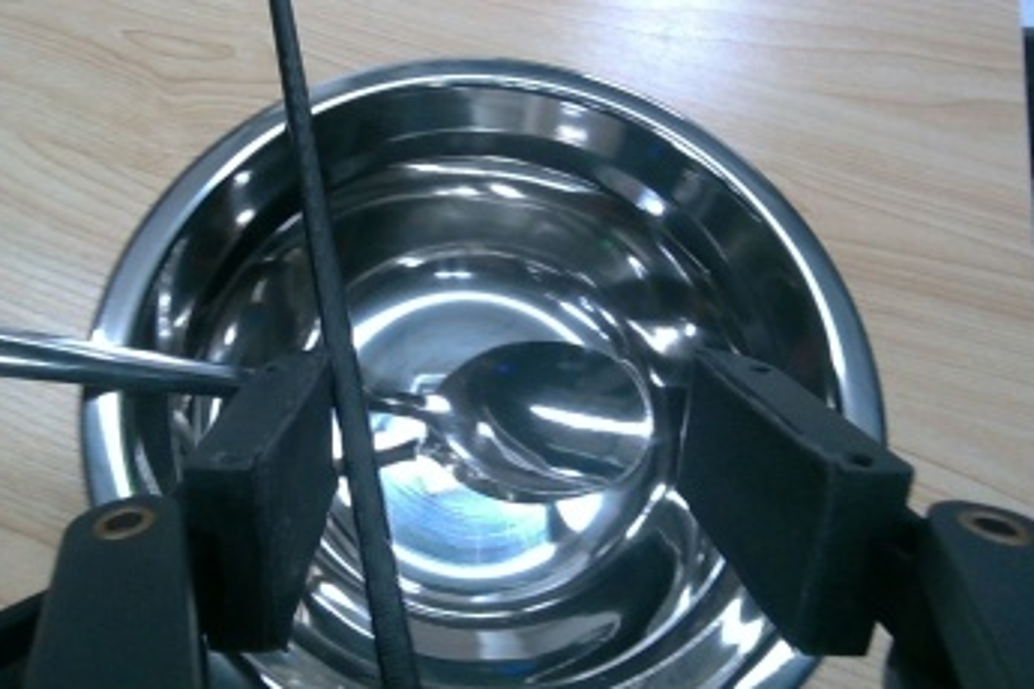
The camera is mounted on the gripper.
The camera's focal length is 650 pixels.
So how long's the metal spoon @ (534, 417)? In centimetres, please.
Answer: Roughly 5.3 cm
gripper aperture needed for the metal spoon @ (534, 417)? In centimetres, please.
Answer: Roughly 3.5 cm
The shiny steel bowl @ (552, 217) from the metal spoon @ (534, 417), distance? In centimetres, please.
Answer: Roughly 4.8 cm
